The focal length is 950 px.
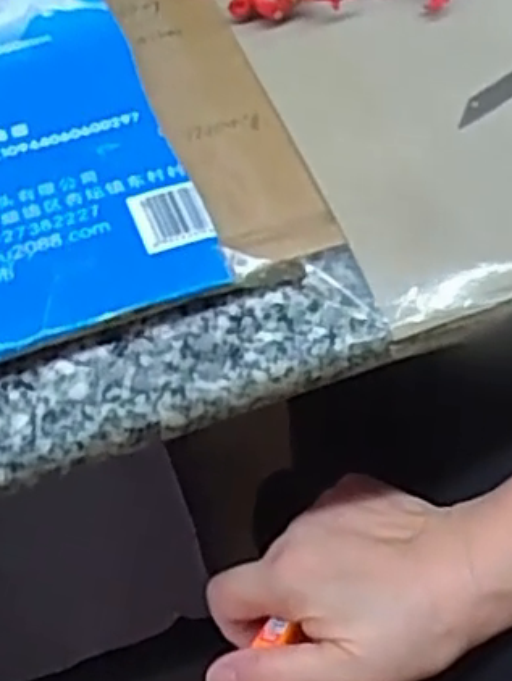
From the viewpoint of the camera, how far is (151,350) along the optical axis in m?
0.311

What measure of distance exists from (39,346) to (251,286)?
69 mm

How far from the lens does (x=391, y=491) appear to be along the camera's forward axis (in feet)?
1.291

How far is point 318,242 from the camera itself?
0.327m

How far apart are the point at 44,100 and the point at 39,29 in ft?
0.134

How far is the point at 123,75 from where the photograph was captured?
1.208 feet

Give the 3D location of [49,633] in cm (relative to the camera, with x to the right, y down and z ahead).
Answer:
(-17.5, 25.1, 82.9)

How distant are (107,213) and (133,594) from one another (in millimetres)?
591

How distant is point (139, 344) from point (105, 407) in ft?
0.080

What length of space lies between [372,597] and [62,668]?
56.4cm

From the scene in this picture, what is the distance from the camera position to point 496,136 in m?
0.348

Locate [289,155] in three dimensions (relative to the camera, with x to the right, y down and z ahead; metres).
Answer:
(0.013, -0.066, 0.346)

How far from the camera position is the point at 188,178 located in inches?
13.22

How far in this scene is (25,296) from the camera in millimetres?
310

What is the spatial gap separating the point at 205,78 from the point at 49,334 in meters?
0.126

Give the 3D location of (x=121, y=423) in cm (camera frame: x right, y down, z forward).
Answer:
(-4.1, 2.6, 29.9)

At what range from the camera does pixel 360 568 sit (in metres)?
0.359

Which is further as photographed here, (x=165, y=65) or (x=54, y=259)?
(x=165, y=65)

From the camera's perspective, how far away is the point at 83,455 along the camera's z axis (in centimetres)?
29.7

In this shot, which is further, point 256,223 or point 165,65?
point 165,65
